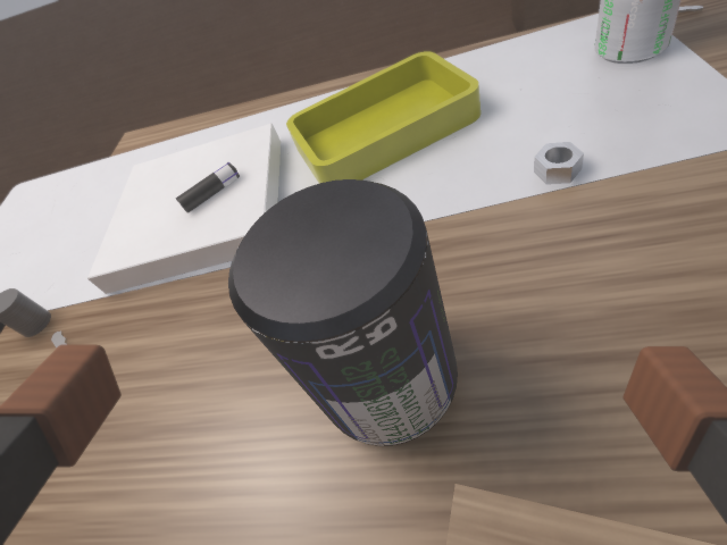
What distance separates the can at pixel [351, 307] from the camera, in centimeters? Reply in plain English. The depth is 13.4 centimeters.
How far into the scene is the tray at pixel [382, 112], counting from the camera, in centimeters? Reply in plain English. 39.3 centimeters, roughly.
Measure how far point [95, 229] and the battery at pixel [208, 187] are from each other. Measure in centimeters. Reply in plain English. roughly 14.4 centimeters
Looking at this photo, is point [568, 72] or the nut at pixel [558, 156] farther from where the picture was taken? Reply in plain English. My answer is point [568, 72].
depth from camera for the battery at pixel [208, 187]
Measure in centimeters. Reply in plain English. Roughly 33.9 centimeters from the viewpoint.
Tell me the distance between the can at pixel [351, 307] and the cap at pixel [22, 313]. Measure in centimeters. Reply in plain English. Around 31.0 centimeters.
